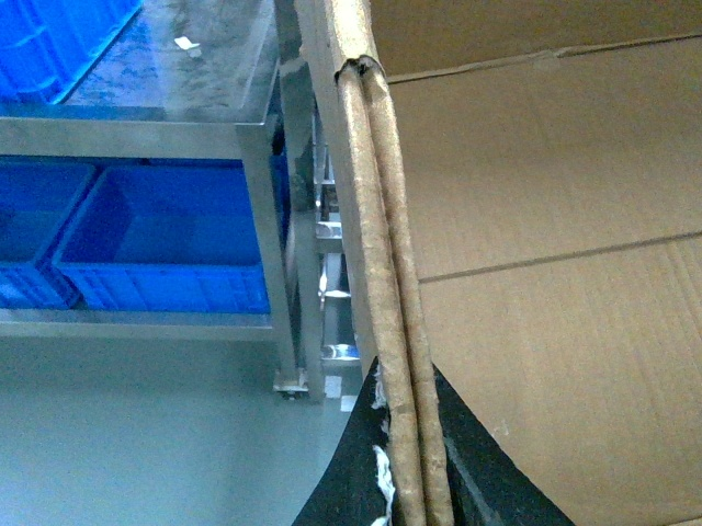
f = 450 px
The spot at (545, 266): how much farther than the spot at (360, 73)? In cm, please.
19.6 centimetres
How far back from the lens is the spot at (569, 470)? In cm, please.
23.6 centimetres
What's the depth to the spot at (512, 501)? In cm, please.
6.1 centimetres
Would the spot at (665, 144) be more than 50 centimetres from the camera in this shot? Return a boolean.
false
